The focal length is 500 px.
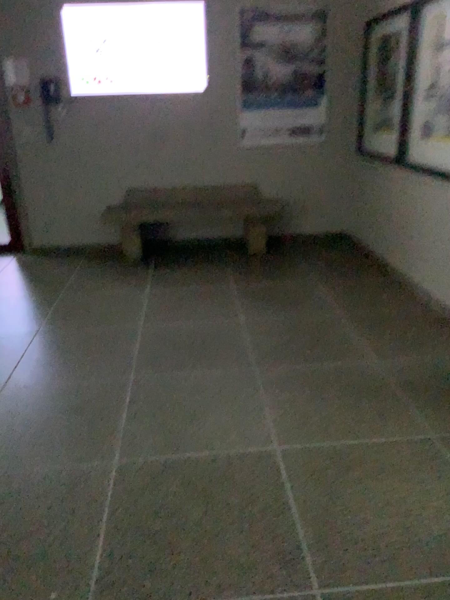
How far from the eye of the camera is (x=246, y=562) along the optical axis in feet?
5.19

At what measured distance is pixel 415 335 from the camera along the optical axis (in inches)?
118

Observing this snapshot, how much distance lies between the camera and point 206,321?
328 centimetres

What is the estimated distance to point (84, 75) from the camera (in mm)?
4516

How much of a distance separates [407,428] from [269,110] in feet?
11.6

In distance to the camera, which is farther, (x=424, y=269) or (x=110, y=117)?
(x=110, y=117)

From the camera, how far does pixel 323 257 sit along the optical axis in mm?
4434

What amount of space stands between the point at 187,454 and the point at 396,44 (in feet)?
11.7

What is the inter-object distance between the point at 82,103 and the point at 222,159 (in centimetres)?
142

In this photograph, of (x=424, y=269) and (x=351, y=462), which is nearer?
(x=351, y=462)

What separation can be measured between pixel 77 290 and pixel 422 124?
2838 mm

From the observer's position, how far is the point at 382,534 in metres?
1.66

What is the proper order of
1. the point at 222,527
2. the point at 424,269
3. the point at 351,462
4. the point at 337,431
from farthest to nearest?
1. the point at 424,269
2. the point at 337,431
3. the point at 351,462
4. the point at 222,527

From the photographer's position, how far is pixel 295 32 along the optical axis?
456 centimetres

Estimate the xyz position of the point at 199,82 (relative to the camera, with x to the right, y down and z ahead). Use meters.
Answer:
(-0.23, -1.96, 4.61)

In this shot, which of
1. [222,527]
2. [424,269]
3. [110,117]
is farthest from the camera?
[110,117]

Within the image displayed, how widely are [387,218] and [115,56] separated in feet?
9.23

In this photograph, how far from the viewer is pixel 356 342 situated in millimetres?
2930

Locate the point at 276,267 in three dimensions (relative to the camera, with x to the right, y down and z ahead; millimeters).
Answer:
(448, -224, 4242)

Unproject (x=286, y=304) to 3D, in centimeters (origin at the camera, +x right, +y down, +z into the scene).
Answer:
(43, 8, 349)

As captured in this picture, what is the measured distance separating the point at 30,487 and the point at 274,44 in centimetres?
421

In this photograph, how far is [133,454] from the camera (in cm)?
208

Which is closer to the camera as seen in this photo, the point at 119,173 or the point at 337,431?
the point at 337,431
